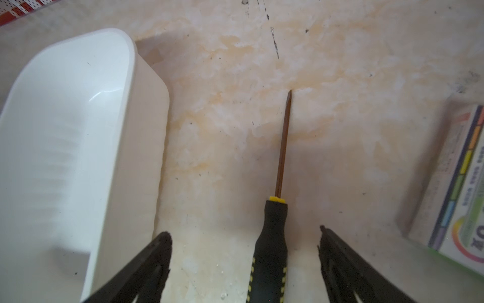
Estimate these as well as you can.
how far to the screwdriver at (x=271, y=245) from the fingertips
roughly 4.3 centimetres
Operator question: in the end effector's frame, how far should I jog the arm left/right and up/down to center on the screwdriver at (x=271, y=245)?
right: 2.2 centimetres; down: 3.1 centimetres
